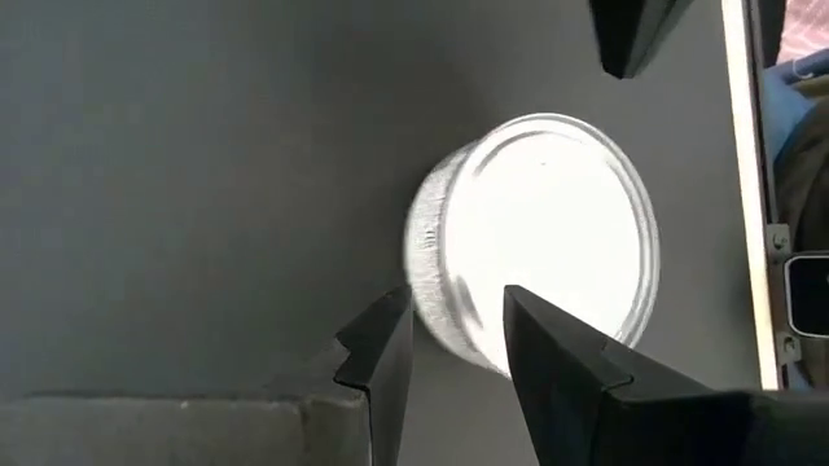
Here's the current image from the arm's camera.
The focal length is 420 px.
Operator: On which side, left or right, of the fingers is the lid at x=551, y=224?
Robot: The lid at x=551, y=224? right.
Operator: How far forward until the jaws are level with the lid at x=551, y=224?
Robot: About 3.0cm.
